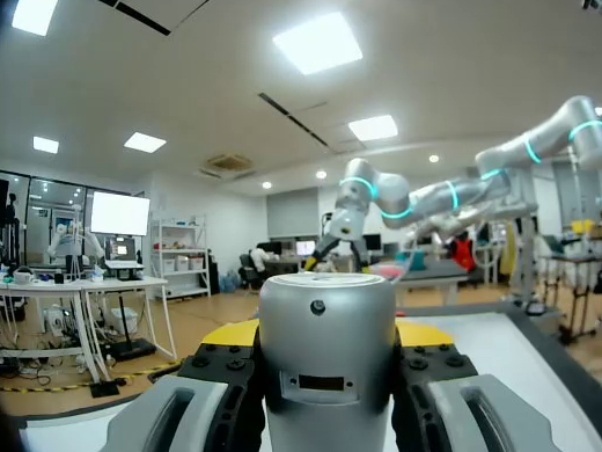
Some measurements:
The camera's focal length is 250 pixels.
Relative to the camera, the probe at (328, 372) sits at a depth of 2.7in.
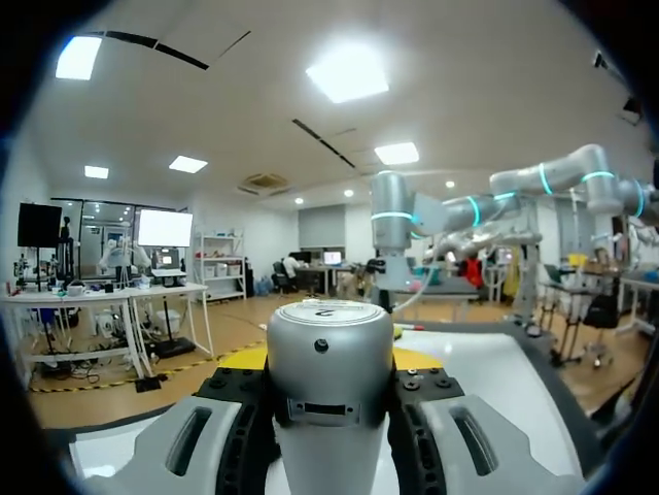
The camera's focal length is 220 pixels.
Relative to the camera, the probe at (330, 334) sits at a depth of 2.7in.
